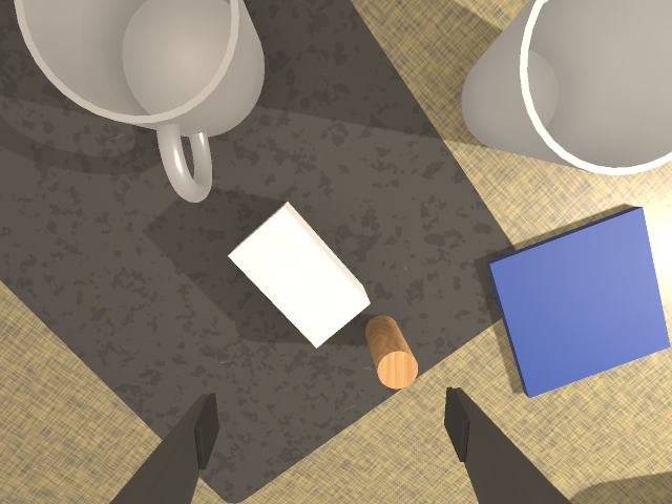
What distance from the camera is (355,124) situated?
25.6 cm

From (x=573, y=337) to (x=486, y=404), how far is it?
0.261ft

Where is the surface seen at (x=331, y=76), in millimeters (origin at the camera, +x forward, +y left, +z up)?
(249, 3, 109)

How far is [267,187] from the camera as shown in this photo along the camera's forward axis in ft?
0.856

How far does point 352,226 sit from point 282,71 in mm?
105

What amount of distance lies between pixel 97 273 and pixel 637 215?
0.364 metres

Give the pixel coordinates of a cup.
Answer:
[579,85]

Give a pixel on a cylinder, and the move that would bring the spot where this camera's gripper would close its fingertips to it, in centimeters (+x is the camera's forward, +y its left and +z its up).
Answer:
[391,353], offset (8.6, -3.3, -0.2)

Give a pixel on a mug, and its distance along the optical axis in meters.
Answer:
(153,68), 0.239 meters

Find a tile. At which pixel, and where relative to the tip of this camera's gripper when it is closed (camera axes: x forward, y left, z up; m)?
(581,301), offset (0.140, -0.173, 0.020)

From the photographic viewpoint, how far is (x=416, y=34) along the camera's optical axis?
0.247 m

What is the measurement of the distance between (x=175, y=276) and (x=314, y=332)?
10.3 cm

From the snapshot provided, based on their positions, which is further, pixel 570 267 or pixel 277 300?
pixel 570 267

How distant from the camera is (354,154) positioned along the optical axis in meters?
0.260

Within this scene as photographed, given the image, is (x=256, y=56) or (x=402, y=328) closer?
(x=256, y=56)

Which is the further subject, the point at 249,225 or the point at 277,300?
the point at 249,225

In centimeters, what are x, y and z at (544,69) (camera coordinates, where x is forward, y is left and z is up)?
(25.2, -13.0, 11.4)

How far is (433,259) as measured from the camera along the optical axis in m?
0.277

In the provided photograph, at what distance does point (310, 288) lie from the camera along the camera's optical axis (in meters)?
0.239

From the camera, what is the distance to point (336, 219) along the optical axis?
0.268 meters

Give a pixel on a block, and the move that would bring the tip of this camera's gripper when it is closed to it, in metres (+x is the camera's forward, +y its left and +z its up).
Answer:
(300, 275), offset (0.095, 0.019, 0.042)

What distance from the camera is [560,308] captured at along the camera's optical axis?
28.3 cm
